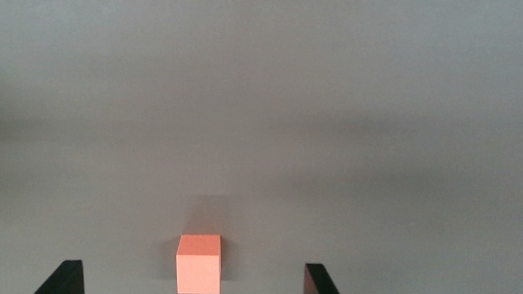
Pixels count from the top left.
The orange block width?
62 millimetres.
